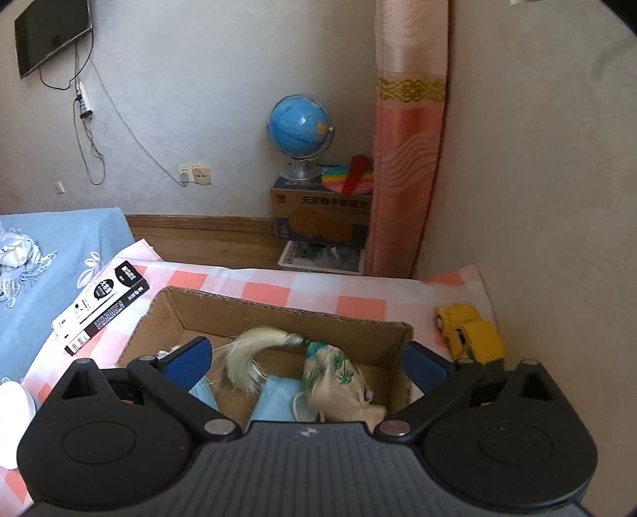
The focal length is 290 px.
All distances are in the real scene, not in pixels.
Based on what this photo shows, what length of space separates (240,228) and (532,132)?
1.262 m

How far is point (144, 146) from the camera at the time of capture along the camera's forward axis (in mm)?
1133

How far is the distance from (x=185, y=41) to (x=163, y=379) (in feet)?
4.036

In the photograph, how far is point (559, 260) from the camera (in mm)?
184

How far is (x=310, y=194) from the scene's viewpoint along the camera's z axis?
0.906 metres

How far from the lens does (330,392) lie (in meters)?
0.196

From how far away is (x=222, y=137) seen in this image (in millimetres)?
1071

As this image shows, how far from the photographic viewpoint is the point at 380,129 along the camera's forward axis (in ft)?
1.962

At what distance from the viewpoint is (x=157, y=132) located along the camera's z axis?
108.0 cm

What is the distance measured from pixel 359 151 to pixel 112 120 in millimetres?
1146

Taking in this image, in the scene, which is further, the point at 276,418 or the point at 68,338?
the point at 68,338

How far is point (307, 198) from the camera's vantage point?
0.919 m

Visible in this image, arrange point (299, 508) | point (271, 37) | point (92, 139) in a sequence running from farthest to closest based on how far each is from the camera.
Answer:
point (92, 139), point (271, 37), point (299, 508)

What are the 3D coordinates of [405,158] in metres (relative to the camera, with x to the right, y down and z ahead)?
(0.216, -0.255, 0.606)

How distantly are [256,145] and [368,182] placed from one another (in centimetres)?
47.5

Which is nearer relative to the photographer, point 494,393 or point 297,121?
point 494,393

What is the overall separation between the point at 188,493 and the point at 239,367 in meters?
0.225

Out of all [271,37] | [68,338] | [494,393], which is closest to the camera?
[494,393]

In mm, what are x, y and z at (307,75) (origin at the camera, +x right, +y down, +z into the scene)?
(-3, -679, 861)

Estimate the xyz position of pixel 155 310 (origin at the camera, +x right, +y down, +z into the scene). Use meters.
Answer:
(-0.143, 0.036, 0.249)

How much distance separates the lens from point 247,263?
1.228 metres

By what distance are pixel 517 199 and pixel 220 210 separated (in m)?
1.256

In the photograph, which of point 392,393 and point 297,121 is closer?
point 392,393
